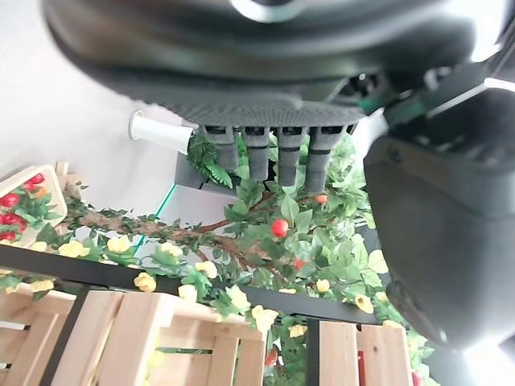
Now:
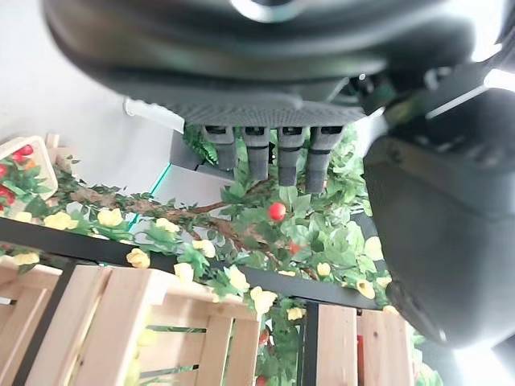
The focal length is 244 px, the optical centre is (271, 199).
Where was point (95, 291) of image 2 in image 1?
[108, 315]
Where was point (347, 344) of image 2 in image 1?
[348, 360]
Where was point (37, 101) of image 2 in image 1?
[48, 132]
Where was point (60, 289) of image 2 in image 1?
[75, 313]
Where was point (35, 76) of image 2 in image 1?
[46, 109]
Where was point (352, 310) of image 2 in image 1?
[352, 326]
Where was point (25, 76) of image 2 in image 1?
[37, 110]
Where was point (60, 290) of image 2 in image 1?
[75, 315]
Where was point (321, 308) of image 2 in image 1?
[321, 324]
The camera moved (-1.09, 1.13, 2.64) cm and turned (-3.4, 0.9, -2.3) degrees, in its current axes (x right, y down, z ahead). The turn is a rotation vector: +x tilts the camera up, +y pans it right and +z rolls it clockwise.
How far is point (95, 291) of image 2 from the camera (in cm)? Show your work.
Same point in image 1: (108, 315)
Lens distortion: small
With the camera's turn undone = (108, 315) rotated by (3.4, -0.9, 2.3) degrees = (102, 292)
Parallax in x = 102 - 95 = 7 px, too small to triangulate
Estimated depth ~ 27.5 cm
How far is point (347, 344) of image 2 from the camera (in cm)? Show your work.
Same point in image 1: (348, 360)
Lens distortion: small
With the camera's turn undone = (348, 360) rotated by (3.4, -0.9, 2.3) degrees = (335, 342)
Parallax in x = 335 - 347 = -12 px
Pixels from centre = 335 - 271 = 64 px
Depth = (focal length * move right - pixels from centre * move ahead) / parallax = (244 * (-1.09) - 64 * 2.64) / (-12) = (-265.96 - 168.96) / (-12) = -434.92 / (-12) = 36.2 cm
